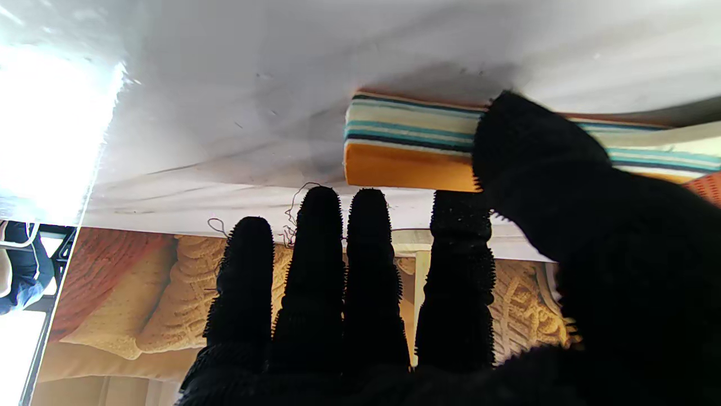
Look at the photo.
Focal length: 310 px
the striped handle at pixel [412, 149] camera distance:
8.4 cm
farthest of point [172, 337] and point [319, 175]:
point [172, 337]
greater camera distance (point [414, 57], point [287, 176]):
point [287, 176]
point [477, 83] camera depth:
7.3 cm
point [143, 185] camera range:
17.6 cm
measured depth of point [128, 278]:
47.2 cm
